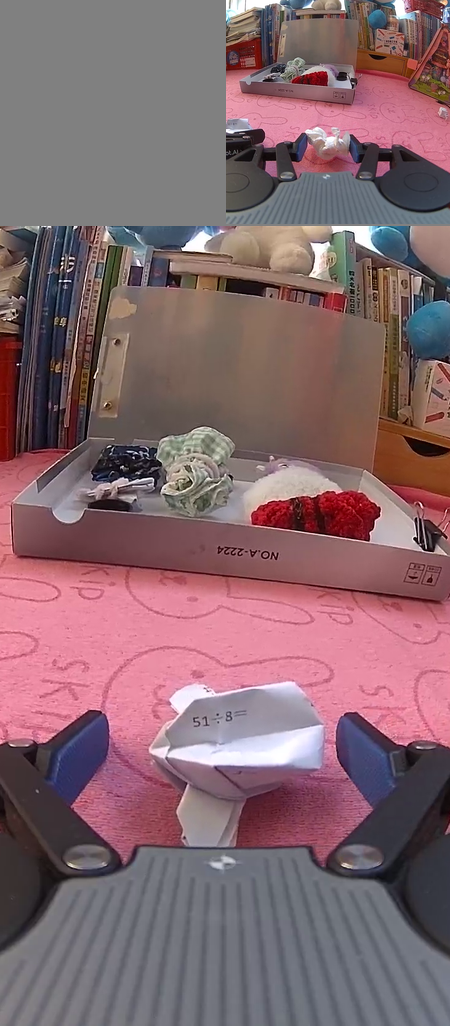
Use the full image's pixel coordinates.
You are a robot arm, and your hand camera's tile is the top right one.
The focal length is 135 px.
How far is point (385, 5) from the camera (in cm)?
43.1
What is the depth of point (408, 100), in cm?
31.7
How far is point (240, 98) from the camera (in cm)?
29.1
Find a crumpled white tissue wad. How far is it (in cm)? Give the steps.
Pixel: (330, 144)
Opposite edges: (312, 145), (350, 136)
Apparent span = √((350 - 312)² + (145 - 136)²) = 39 px
True span ≈ 3.7 cm
Depth = focal length × true span / apparent span = 135 × 3.7 / 39 = 12.8 cm
